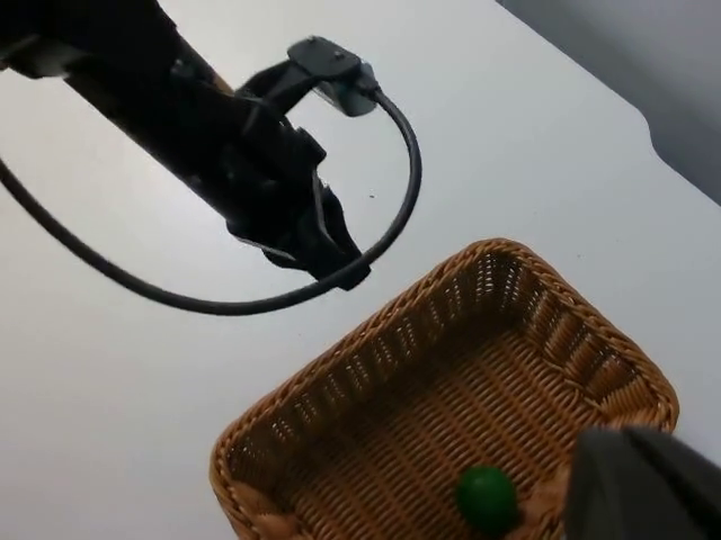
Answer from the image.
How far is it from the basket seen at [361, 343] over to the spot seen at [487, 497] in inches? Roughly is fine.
5 inches or so.
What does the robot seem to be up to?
It seems to be picking up items from a woven basket or putting them into it.
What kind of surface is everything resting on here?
Everything is resting on a plain white or pale grey surface.
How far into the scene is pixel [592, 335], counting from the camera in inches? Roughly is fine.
Looks like 20 inches.
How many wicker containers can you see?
Just one
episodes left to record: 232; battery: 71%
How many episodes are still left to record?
232 episodes
